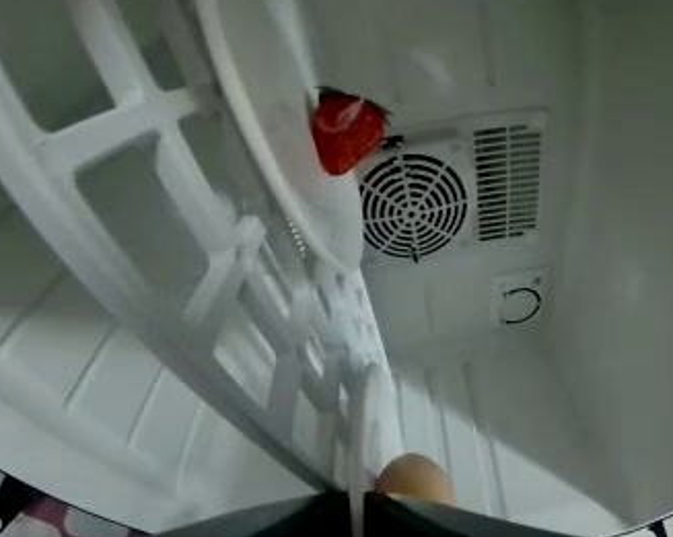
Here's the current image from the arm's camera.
- Tell me the distance from the camera to point (577, 245). Give it in m.
- 0.211 m
- Where in the image can you see a round fan vent?
- (414, 204)
- So how far away from us is point (608, 108) in this picture? Give it in m.
- 0.147 m
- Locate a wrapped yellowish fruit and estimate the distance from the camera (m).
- Wrapped yellowish fruit not found
